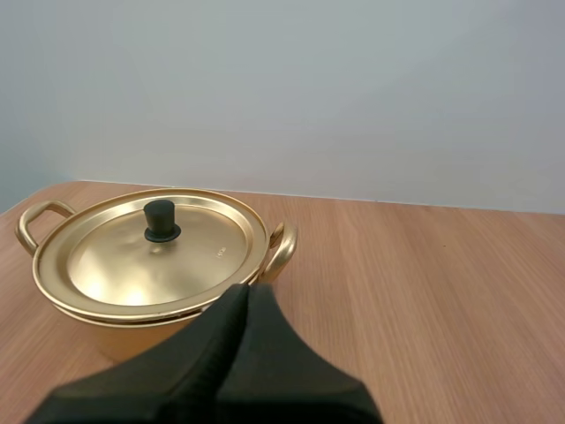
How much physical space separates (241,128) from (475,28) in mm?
299

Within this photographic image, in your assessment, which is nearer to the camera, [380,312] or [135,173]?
[380,312]

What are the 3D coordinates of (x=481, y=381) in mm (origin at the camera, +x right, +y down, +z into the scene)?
(147, 129, 259)

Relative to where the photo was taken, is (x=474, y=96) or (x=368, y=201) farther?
(x=368, y=201)

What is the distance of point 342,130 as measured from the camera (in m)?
0.452

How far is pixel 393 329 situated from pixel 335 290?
0.214 ft

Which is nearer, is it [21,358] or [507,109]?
[21,358]

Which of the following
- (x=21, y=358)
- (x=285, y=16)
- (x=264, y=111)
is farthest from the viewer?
(x=264, y=111)

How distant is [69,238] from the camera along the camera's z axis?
245mm

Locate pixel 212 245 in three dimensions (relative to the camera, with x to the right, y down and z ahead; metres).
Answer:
(-0.056, 0.025, 0.254)

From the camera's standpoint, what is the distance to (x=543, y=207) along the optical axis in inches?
19.76

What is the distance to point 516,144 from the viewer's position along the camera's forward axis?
1.492 feet

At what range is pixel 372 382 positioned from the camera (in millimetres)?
252

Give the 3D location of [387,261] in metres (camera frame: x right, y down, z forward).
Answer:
(0.110, 0.056, 0.383)

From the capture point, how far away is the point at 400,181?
19.21 inches

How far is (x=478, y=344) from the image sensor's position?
289 mm

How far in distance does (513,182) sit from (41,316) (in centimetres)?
57.8

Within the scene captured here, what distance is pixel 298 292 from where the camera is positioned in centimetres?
33.0

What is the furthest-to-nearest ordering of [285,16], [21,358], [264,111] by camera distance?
[264,111] > [285,16] > [21,358]

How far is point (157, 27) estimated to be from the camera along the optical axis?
1.284 ft

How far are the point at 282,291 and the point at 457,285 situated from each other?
0.182 meters

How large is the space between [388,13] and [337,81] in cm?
9.0

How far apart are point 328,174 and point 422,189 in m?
0.138
